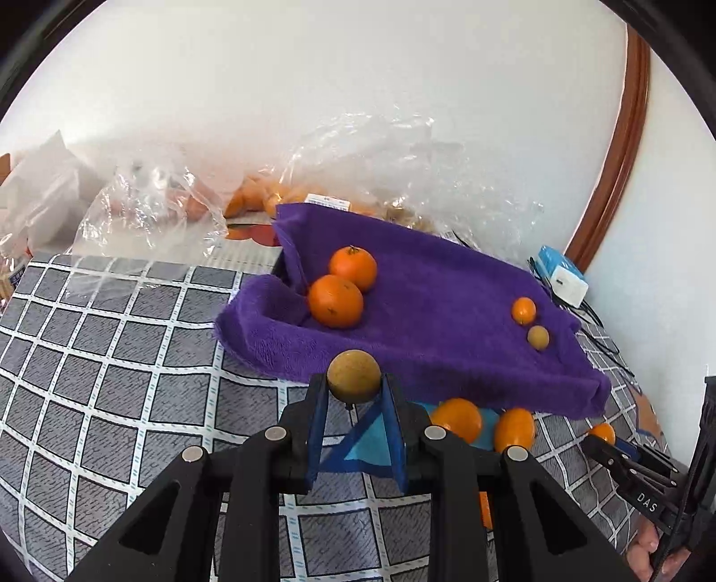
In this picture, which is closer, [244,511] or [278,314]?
[244,511]

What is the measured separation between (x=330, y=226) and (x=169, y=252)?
0.172 m

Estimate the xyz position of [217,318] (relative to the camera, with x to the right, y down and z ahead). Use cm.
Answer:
(-8.7, 0.5, 16.1)

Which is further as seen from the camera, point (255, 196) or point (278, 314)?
point (255, 196)

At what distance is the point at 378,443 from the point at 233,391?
8.9 centimetres

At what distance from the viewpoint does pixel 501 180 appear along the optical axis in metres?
0.427

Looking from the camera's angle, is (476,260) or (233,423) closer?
(233,423)

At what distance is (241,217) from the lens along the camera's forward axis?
31.9cm

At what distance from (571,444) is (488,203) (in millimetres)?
363

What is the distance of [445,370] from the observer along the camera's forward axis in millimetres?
161

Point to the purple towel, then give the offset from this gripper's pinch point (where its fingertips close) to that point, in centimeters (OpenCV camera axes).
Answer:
(430, 287), offset (8.3, -6.0, 15.8)

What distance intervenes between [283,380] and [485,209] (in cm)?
40.1

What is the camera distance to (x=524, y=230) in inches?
15.88

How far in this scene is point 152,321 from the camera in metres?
0.159

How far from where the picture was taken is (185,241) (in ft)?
0.693

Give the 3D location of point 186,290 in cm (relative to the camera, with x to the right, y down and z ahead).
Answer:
(-13.0, -1.6, 18.7)

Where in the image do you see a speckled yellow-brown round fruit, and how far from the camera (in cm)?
[354, 376], 11.2 cm

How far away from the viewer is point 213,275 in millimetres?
207

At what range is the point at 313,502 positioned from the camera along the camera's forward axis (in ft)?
0.362
